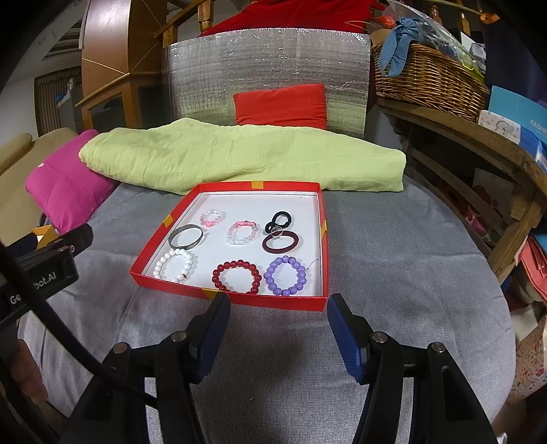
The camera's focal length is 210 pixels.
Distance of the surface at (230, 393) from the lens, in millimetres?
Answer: Approximately 157 mm.
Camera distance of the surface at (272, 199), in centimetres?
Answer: Approximately 40.4 cm.
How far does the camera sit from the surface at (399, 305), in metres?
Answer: Approximately 0.226 m.
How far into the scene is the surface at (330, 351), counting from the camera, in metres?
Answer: Approximately 0.189 m.
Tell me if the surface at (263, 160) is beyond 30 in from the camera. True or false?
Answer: False.
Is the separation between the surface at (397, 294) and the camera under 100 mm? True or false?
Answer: False.
